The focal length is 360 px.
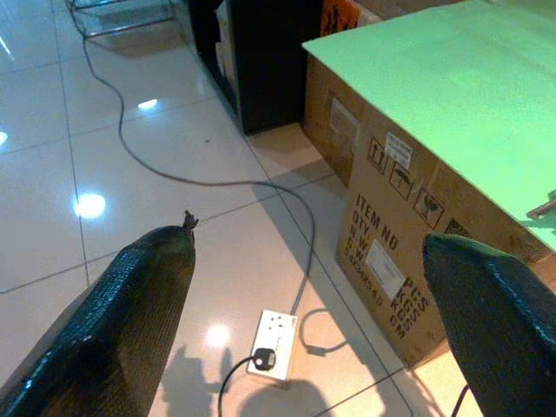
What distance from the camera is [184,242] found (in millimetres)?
93

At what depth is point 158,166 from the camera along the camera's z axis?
3.382 feet

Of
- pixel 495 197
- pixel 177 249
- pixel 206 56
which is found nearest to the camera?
pixel 177 249

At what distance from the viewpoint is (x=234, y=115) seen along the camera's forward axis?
1177mm

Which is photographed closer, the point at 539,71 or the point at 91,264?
the point at 539,71

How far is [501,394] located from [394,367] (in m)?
0.735

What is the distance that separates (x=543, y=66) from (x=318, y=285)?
0.579m

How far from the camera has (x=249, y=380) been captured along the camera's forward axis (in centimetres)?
69.6

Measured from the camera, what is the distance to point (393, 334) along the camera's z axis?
71.8 centimetres

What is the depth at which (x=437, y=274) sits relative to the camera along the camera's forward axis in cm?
9.4

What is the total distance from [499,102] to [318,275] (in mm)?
558

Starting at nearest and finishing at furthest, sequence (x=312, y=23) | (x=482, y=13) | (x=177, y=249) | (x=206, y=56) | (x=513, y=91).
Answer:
(x=177, y=249), (x=513, y=91), (x=482, y=13), (x=312, y=23), (x=206, y=56)

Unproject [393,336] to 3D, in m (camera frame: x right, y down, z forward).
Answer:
(0.228, 0.263, 0.727)

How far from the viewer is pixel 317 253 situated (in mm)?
875

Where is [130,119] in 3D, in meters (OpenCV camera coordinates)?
(-0.502, -0.297, 1.158)

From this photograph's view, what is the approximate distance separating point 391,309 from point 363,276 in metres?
0.094

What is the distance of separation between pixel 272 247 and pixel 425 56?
1.854ft

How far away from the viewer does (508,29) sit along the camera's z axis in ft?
1.616

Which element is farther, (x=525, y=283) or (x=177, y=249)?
(x=177, y=249)

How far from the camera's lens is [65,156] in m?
1.050

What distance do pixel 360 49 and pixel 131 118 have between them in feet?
3.057

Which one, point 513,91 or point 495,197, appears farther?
point 513,91

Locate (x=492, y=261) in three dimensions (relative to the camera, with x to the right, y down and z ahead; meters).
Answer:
(0.044, 0.011, 0.073)
